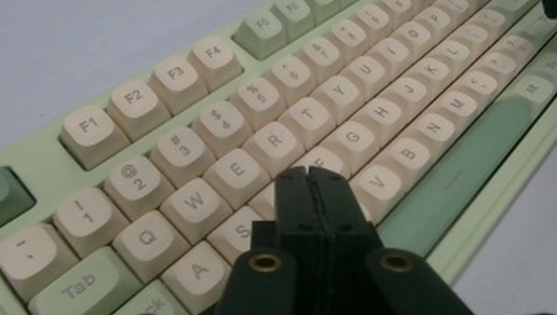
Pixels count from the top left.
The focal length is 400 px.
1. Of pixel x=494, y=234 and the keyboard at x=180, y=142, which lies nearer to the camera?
the keyboard at x=180, y=142
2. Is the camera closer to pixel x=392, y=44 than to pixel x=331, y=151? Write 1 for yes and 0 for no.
0
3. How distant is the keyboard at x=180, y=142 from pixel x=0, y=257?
6.4 centimetres
